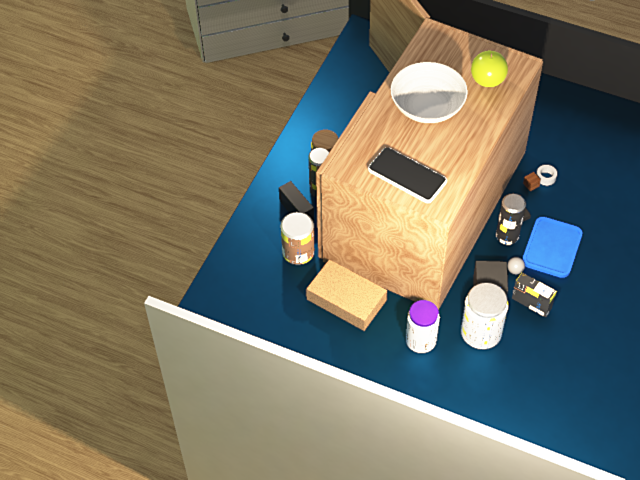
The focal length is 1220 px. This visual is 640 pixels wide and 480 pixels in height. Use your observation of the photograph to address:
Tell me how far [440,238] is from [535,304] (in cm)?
33.8

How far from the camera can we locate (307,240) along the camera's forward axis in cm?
274.7

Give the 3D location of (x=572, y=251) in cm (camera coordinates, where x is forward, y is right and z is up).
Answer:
(282.4, 58.3, -2.7)

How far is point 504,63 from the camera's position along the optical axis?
2644 millimetres

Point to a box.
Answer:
(346,294)

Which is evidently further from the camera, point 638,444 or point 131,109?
point 131,109

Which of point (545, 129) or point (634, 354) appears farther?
point (545, 129)

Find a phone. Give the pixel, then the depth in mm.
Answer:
[407,174], 2544 mm

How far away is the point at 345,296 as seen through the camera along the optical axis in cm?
271.3

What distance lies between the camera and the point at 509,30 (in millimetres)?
3076

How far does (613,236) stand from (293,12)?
186.1cm

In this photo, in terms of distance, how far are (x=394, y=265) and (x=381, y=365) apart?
220 mm

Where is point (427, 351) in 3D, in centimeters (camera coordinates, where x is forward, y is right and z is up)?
(267.5, 23.5, -24.4)

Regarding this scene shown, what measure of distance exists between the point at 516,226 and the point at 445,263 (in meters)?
0.27

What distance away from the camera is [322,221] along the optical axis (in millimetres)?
2688

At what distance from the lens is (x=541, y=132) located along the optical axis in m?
3.03

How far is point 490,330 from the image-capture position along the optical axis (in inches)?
102.92

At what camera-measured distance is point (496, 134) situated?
261.2cm

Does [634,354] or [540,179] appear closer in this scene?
[634,354]
